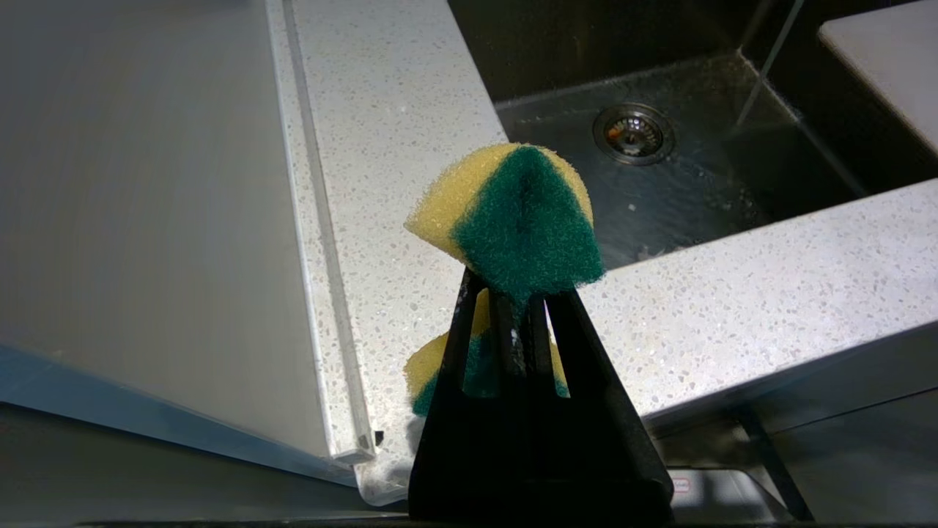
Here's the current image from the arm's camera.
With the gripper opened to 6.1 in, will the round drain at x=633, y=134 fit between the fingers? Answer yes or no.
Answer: Yes
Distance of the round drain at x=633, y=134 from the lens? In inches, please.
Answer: The depth is 27.4 in.
